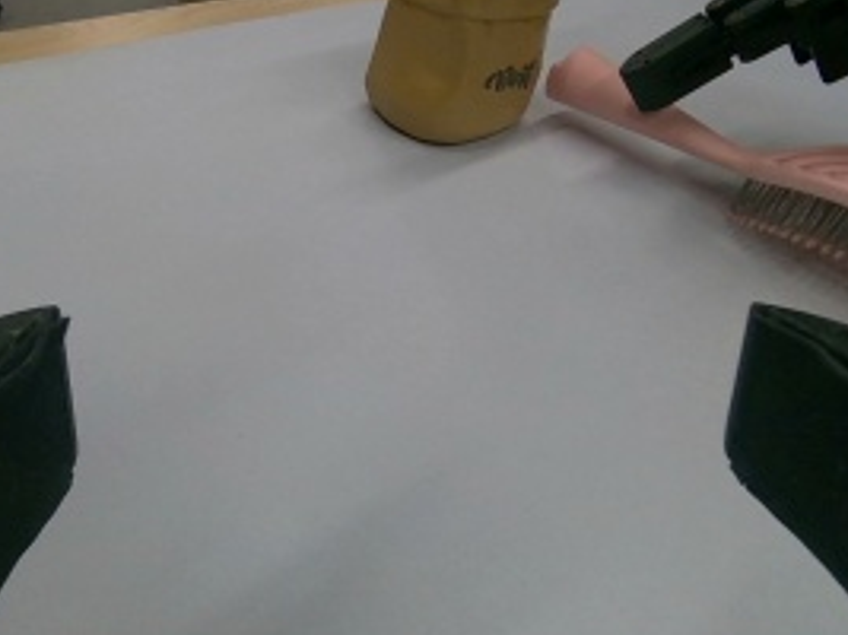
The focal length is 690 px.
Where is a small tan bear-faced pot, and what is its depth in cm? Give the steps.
Location: (455, 61)
Edge pixels: (384, 17), (541, 58)
Size in the image = sqrt((541 - 384)^2 + (58 - 17)^2) = 162 px
Actual size ≈ 7.5 cm
Depth = focal length * actual size / size in the image = 690 * 7.5 / 162 = 31.9 cm
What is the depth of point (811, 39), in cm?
27.0
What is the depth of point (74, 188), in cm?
27.4
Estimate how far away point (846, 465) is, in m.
0.08
